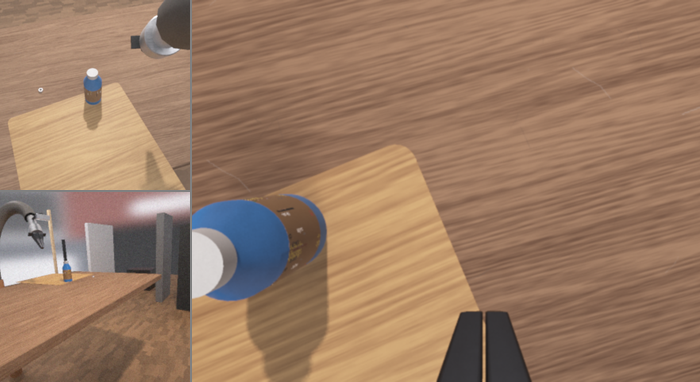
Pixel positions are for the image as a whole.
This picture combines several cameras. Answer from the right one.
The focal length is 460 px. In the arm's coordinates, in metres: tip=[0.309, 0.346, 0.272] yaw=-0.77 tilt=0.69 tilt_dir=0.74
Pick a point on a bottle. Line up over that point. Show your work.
Bottle: pixel (240, 247)
Going straight down, the gripper lands at: (470, 233)
Offset right in the image: about -0.112 m
Offset up in the image: about 0.008 m, after correcting for the viewing angle (in raw pixels, the point is below the landing spot)
Image right, in the arm's axes = (cos(yaw), sin(yaw)) = (cos(-0.77), sin(-0.77)) = (0.718, -0.696)
Image up, in the arm's axes = (-sin(yaw), cos(yaw)) = (0.696, 0.718)
Move = offset right * image right + offset up * image up = -0.112 * (0.718, -0.696) + 0.008 * (0.696, 0.718) = (-0.075, 0.084) m
Goal = tip + move = (0.309, 0.346) + (-0.075, 0.084) = (0.234, 0.430) m
Distance to move = sqrt((-0.075)^2 + 0.084^2) = 0.113 m
Lined up before the move (within 0.02 m)? 0.113 >= 0.02, so no
